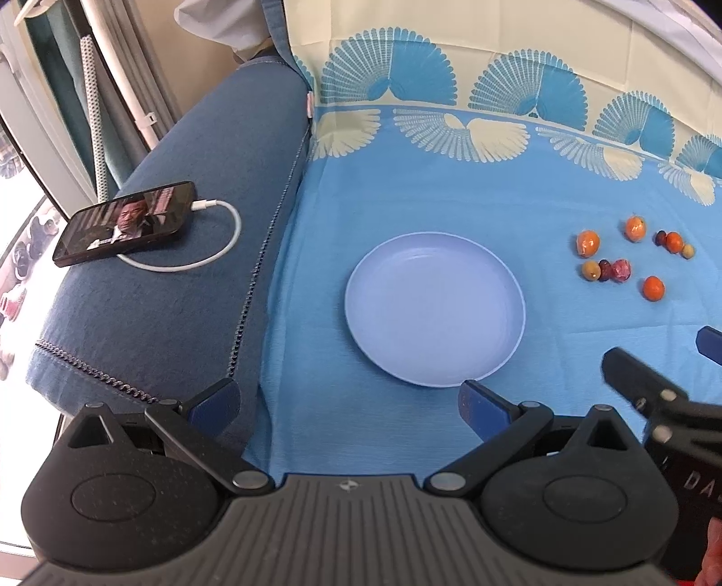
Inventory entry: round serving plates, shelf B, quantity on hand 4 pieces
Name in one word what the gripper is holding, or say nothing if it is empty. Nothing
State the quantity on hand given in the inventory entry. 4 pieces
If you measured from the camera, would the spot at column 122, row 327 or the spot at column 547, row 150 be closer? the spot at column 122, row 327
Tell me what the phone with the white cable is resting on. Dark blue padded armrest
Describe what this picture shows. An open black gripper is above a blue cloth with a fan pattern, on which sit an empty round plate and some small round items, with a phone plugged into a white cable off to the left.
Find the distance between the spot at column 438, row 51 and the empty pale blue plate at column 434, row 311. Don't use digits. twenty inches
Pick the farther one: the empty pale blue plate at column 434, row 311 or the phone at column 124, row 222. the empty pale blue plate
